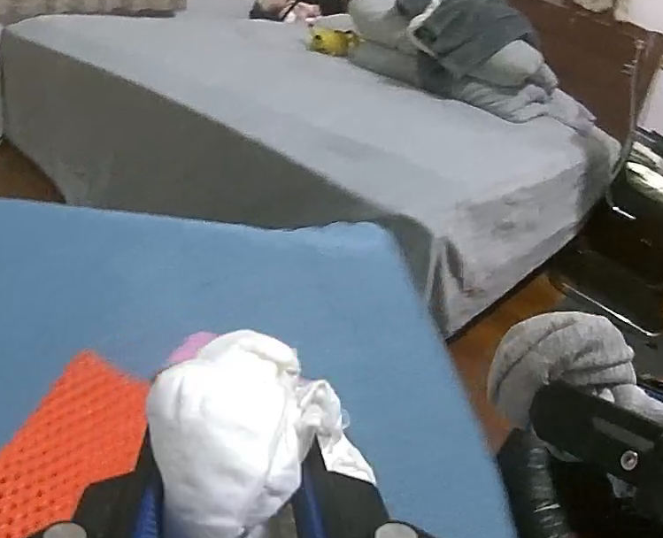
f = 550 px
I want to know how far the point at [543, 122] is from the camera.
1.938 meters
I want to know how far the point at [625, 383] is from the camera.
0.155 meters
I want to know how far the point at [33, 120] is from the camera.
1.561 meters
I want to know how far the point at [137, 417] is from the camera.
0.270 meters
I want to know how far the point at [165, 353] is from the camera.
0.350 meters
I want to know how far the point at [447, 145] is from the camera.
1.192 meters
